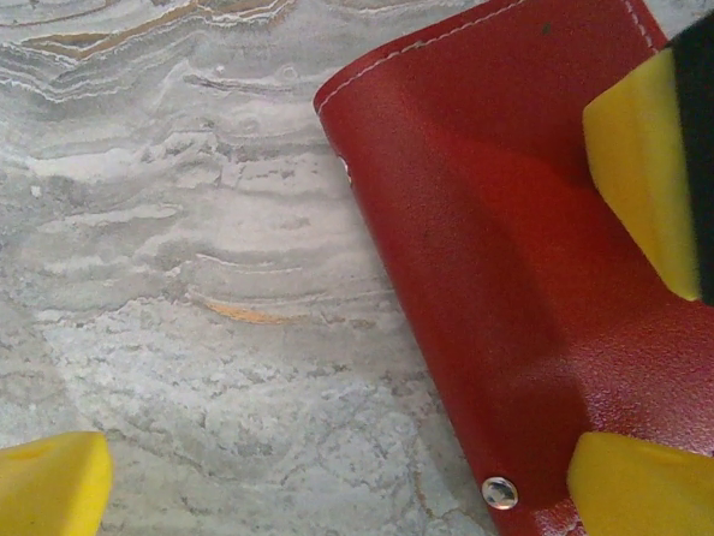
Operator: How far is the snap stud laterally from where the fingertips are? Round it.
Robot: 3 centimeters right
